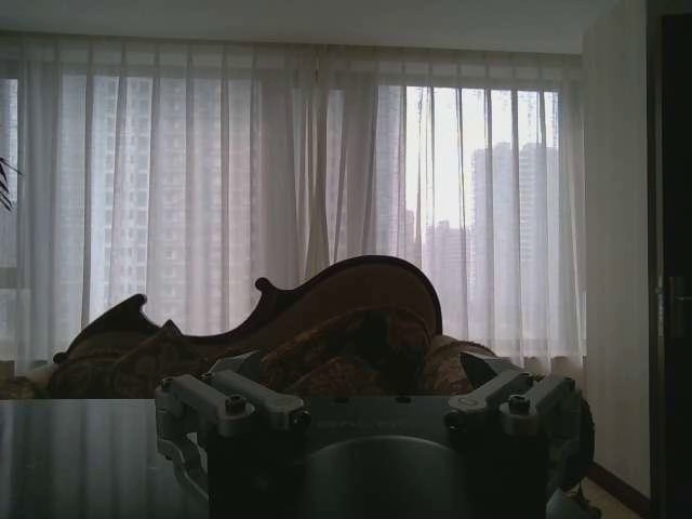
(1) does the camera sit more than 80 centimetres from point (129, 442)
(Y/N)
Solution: N
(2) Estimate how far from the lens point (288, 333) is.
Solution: 181.7 centimetres
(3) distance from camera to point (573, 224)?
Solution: 262.0 centimetres
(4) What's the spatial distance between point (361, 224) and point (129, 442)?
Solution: 214.9 centimetres
